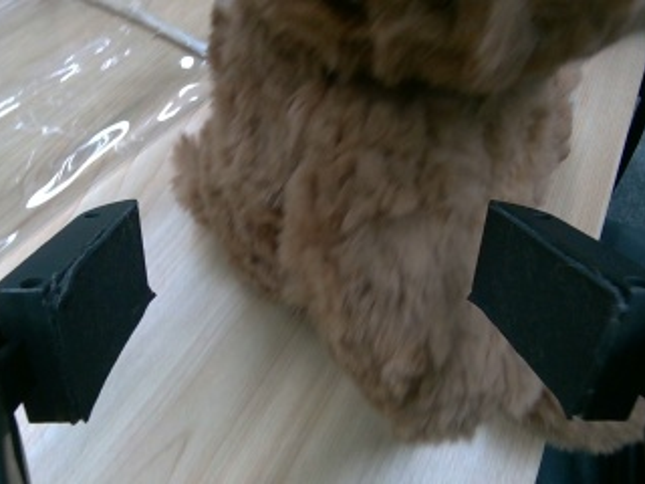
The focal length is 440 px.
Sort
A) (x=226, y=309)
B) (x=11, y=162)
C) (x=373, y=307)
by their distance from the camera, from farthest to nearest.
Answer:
(x=11, y=162), (x=226, y=309), (x=373, y=307)

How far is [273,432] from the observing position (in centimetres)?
17.7

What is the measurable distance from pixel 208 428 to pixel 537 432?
5.33 inches

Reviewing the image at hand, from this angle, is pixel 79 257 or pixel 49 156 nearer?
pixel 79 257

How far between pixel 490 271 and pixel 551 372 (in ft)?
0.082

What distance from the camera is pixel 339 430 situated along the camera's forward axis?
0.181 meters

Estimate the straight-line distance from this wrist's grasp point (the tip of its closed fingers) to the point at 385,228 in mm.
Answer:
32

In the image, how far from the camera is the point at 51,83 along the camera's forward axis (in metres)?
0.277

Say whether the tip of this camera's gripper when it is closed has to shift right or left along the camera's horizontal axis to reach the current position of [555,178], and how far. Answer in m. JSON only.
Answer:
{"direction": "right", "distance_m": 0.142}

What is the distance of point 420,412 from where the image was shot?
0.489 feet

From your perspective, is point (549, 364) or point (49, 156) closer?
point (549, 364)

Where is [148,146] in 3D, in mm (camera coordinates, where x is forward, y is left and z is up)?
(254, 105, 57)

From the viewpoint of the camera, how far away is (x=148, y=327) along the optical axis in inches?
7.63

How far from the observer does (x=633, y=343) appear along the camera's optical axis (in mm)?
73

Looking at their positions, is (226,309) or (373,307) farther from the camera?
(226,309)

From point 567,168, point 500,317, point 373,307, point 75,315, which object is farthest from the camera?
point 567,168

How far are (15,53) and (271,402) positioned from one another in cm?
30.2

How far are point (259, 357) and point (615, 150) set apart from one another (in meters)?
0.256

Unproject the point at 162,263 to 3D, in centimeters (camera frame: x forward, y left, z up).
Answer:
(21.2, 8.0, -1.1)

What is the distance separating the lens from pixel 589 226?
0.829 feet

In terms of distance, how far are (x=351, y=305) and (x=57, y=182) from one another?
19.0 cm

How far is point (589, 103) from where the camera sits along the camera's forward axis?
1.023 ft

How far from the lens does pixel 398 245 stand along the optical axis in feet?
0.427

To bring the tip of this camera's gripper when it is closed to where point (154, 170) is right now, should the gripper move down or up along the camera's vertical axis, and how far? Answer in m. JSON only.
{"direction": "up", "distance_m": 0.037}

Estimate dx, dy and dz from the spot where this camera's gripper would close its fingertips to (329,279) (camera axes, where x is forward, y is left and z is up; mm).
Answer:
(33, -7, -16)

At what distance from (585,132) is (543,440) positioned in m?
0.202

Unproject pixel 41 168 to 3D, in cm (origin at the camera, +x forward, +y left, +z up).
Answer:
(23.7, 16.2, 4.2)
